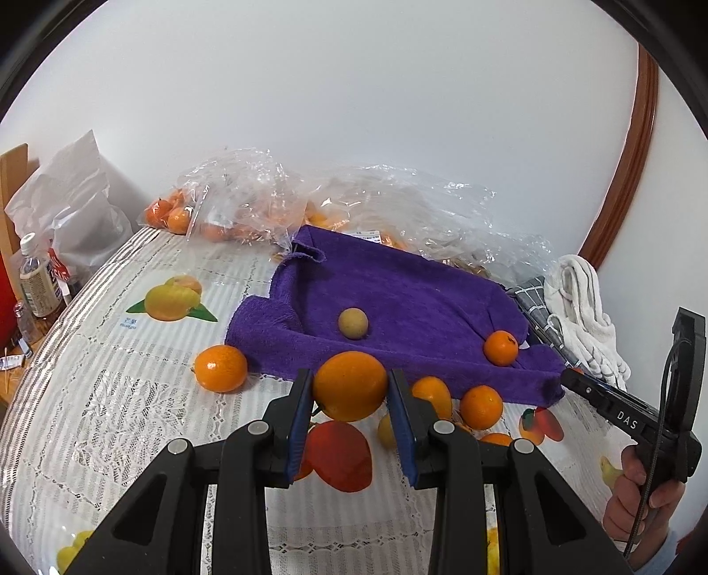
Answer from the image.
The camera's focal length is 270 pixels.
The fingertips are 6.4 cm off the tabletop.
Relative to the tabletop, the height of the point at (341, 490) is 0.0 cm.
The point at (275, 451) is 8.6 cm above the tabletop.
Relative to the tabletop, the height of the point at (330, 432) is 0.0 cm.
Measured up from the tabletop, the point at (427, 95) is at 27.4 cm.
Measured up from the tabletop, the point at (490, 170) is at 20.3 cm.
